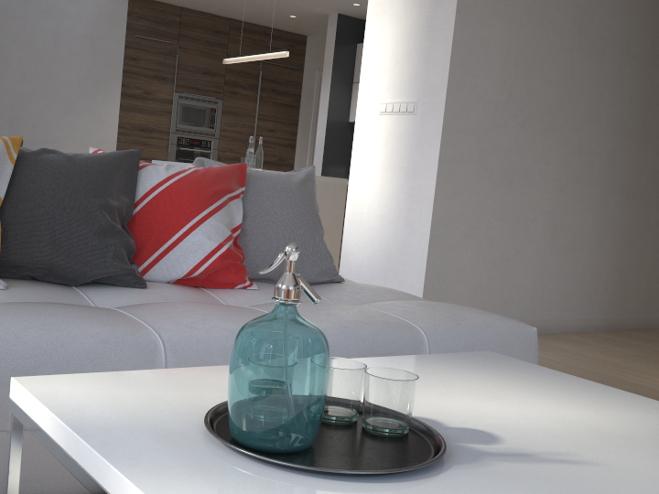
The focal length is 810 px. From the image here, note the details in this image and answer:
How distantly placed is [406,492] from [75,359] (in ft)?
3.18

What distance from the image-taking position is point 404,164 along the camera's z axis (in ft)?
15.2

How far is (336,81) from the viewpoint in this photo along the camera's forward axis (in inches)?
324

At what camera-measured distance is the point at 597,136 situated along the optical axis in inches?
207

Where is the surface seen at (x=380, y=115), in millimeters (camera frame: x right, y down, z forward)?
(299, -776, 4820)

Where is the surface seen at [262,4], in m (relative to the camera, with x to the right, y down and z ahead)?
(-0.67, -2.41, 8.05)

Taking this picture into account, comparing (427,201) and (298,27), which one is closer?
(427,201)

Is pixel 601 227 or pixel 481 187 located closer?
pixel 481 187

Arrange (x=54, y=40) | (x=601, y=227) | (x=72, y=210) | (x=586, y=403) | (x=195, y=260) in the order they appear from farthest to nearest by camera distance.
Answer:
(x=54, y=40)
(x=601, y=227)
(x=195, y=260)
(x=72, y=210)
(x=586, y=403)

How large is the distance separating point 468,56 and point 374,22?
0.72 metres

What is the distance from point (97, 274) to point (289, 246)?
1.37 meters

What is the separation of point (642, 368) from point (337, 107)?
4704mm

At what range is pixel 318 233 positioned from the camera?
9.49 ft

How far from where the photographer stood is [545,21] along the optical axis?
189 inches

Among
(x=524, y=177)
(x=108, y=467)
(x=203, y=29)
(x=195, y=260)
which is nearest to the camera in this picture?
(x=108, y=467)

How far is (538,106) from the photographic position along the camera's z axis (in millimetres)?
4871

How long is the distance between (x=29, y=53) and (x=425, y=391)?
723 cm

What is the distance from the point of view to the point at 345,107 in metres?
8.34

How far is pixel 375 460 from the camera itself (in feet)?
3.38

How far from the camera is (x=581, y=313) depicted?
5.38 metres

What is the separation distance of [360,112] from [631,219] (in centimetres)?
206

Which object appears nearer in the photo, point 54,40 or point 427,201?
point 427,201

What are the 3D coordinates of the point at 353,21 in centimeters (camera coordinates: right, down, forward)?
(24, -229, 826)
